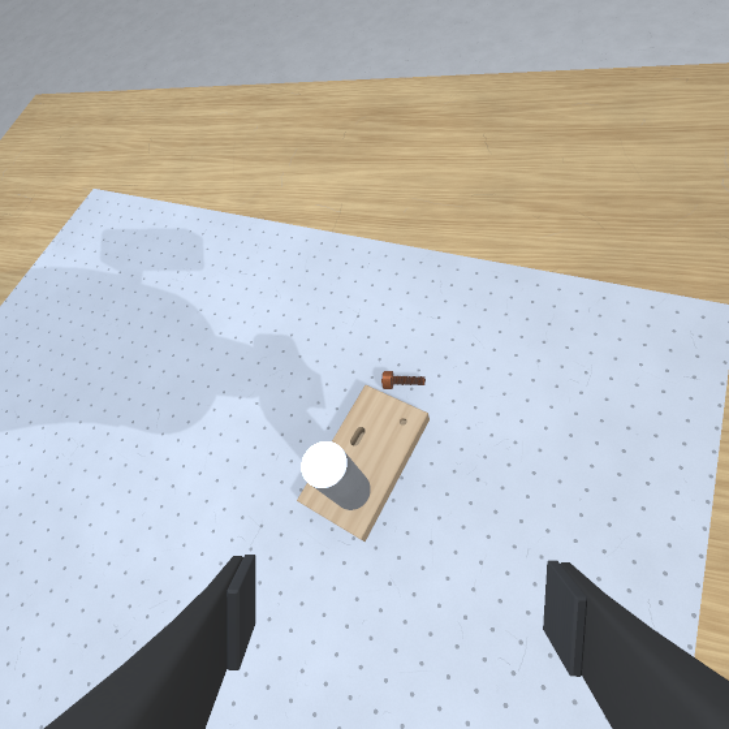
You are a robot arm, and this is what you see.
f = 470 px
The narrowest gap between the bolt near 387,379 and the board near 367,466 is 0.4 cm.
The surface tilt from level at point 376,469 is 0°.
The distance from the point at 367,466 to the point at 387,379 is 5.4 cm.
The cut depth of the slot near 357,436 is 1.0 cm.
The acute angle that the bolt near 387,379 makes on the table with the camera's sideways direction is 7°.
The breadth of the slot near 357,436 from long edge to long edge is 0.6 cm.
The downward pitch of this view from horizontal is 61°.
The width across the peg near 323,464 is 2.1 cm.
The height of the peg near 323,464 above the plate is 5.5 cm.
